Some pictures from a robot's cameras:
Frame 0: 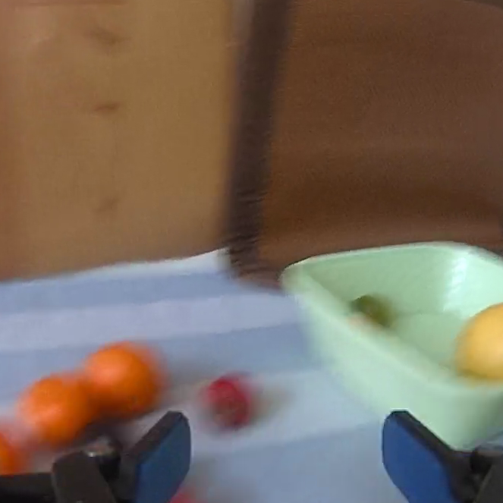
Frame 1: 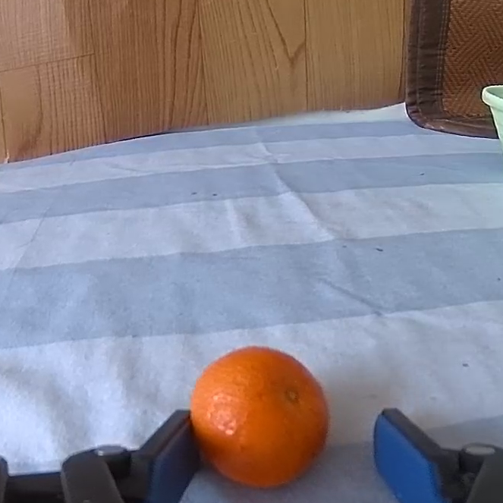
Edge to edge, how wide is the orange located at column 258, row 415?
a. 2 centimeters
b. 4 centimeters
b
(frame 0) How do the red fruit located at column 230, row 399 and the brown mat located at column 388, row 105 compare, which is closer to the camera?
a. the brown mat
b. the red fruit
b
